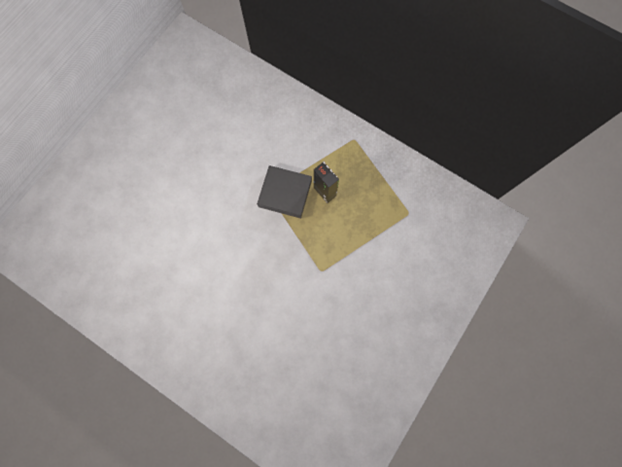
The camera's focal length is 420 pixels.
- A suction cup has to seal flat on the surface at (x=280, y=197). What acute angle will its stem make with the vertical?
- about 0 degrees
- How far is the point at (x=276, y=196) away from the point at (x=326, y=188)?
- about 148 mm
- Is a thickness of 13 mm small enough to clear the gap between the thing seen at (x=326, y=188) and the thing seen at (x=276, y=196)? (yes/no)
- no
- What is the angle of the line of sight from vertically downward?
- about 13 degrees
